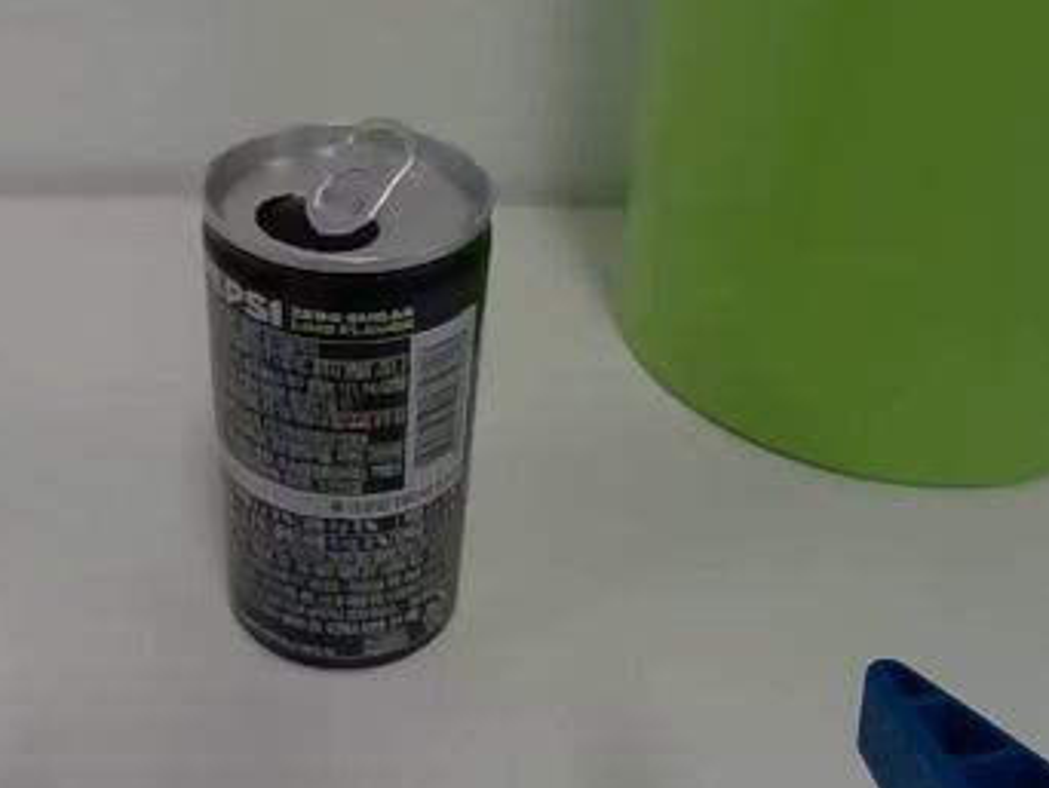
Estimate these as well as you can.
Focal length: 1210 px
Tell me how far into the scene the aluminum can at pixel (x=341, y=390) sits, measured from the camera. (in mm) ~211mm
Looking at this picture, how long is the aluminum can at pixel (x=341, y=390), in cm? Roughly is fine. ~11cm
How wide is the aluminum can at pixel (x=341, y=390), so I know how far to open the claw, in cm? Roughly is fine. ~5cm
